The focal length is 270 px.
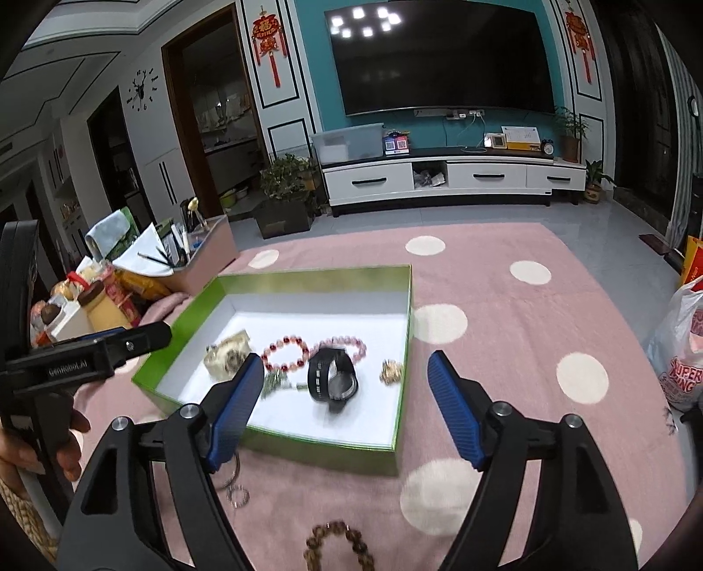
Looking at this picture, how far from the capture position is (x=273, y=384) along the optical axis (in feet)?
0.883

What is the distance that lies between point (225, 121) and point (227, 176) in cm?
124.8

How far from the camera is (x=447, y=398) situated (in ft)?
0.296

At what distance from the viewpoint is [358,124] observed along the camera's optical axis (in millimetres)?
1785

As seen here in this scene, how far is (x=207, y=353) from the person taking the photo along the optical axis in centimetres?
33.3

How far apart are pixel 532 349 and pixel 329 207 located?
1.907m

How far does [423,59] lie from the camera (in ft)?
4.452

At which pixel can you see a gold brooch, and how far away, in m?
(390,371), 0.255 m

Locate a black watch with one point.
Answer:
(331, 378)

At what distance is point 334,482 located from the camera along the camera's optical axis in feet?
0.592

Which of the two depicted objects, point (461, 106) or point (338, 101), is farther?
point (338, 101)

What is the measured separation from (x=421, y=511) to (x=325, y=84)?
2.237 metres

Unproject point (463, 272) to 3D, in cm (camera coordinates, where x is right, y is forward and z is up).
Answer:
(17.6, 38.8, 2.0)

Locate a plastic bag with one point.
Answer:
[686, 352]

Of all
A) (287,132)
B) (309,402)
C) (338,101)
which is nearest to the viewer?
(309,402)

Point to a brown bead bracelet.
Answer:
(338, 544)

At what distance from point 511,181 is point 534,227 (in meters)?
1.441

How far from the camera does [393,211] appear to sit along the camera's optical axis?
184.7 cm

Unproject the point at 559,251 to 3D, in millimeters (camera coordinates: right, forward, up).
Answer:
(386, 380, 62)

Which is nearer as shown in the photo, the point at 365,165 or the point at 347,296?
the point at 347,296

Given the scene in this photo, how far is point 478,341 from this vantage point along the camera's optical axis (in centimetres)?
27.5
